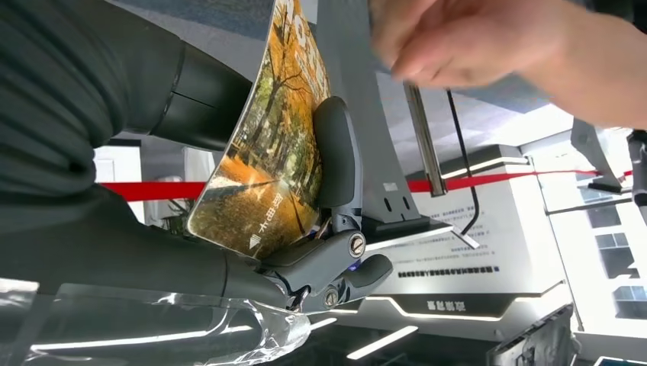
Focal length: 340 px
> Guess how far the spot at pixel (x=207, y=45) is from the lens. Answer in meters.
approx. 1.66 m
